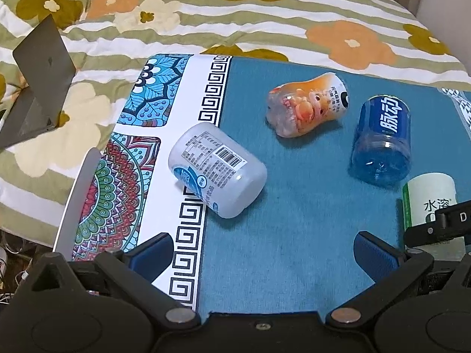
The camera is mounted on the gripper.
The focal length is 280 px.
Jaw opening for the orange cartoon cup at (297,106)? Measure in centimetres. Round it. 5 cm
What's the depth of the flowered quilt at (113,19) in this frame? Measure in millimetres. 779 mm
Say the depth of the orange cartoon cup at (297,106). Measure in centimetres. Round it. 28 cm
